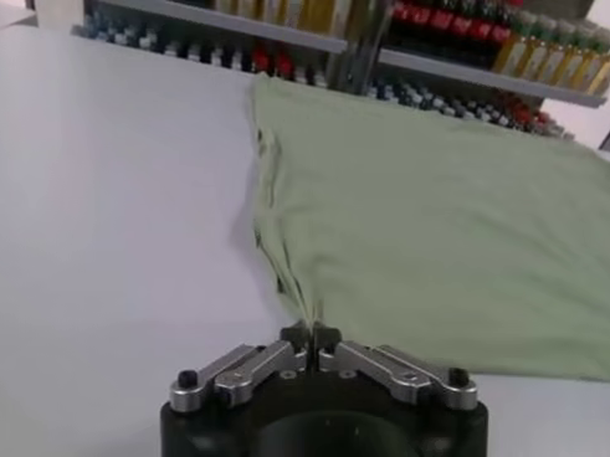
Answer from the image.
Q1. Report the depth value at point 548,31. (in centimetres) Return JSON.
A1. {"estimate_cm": 133.6}

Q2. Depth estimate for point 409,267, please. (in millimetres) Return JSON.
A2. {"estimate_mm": 310}

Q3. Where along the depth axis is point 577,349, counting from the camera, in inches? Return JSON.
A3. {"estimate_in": 11.4}

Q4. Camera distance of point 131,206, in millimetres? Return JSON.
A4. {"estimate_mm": 284}

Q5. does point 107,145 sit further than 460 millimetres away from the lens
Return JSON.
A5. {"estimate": false}

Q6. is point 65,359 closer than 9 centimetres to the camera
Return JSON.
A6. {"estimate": false}

